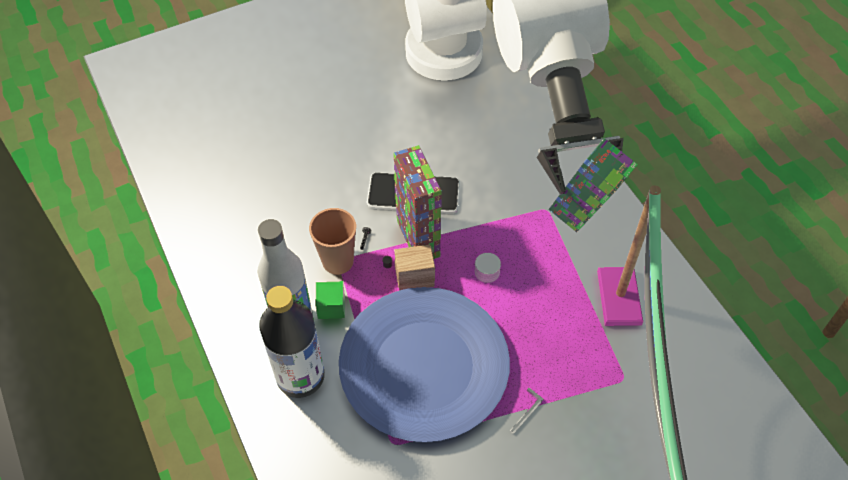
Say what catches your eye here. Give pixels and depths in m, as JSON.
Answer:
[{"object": "hex key", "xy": [528, 411], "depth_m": 1.236}, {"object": "box", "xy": [417, 200], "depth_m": 1.241}]

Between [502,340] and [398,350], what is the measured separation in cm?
14.6

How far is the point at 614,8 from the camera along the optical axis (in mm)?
2759

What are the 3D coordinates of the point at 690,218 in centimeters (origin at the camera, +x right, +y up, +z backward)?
(67.3, 5.4, -232.7)

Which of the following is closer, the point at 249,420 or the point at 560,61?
the point at 560,61

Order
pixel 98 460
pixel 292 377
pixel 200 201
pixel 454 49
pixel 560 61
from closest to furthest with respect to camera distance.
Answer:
1. pixel 560 61
2. pixel 292 377
3. pixel 98 460
4. pixel 200 201
5. pixel 454 49

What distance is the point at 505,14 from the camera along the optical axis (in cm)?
111.0

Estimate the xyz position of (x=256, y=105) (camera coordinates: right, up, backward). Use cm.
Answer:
(-28.2, 22.7, -155.4)

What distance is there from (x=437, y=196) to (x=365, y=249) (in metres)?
0.190

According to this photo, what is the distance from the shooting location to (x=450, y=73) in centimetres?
156.6

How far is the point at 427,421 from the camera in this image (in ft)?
4.014

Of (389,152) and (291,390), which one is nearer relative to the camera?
(291,390)

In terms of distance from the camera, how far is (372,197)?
143.4cm

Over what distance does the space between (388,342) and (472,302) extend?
0.435 feet

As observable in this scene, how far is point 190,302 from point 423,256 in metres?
0.346

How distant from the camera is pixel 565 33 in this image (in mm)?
1082

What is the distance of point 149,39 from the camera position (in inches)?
64.70

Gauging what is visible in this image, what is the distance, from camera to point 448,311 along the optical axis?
1.316m
